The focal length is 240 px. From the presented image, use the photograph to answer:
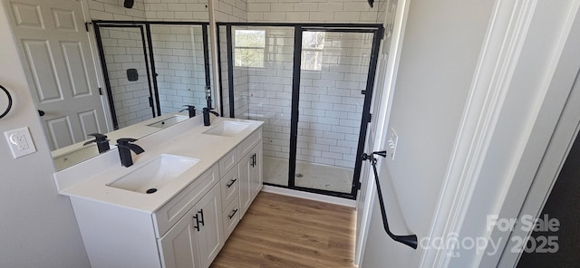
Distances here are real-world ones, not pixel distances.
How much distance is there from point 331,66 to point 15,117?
283cm

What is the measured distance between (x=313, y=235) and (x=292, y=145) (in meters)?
0.99

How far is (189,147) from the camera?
6.10ft

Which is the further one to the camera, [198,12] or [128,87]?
[198,12]

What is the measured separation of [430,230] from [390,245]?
421mm

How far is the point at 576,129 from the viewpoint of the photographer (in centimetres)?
39

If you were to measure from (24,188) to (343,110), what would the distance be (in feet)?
9.67

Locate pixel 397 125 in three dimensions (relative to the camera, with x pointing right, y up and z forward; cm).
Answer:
(49, 4, 108)

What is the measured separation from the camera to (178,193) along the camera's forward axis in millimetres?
1268

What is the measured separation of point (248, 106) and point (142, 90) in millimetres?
1746

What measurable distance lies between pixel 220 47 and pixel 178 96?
72 cm

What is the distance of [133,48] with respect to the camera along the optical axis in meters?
1.66

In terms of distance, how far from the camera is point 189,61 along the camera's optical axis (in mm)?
2225

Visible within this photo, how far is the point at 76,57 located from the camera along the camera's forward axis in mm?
1267

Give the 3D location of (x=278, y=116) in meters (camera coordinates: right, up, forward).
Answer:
(-0.17, 0.26, 3.48)

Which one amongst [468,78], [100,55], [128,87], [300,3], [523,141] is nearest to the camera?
[523,141]

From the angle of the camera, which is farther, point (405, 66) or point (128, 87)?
point (128, 87)

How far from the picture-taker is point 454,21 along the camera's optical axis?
0.60 m

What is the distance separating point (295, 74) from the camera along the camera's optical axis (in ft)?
8.03

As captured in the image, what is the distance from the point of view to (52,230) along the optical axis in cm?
118

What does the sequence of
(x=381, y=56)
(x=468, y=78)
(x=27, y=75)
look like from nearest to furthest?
(x=468, y=78), (x=27, y=75), (x=381, y=56)

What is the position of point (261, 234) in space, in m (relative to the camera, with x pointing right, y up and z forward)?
(-0.26, -0.92, 2.15)
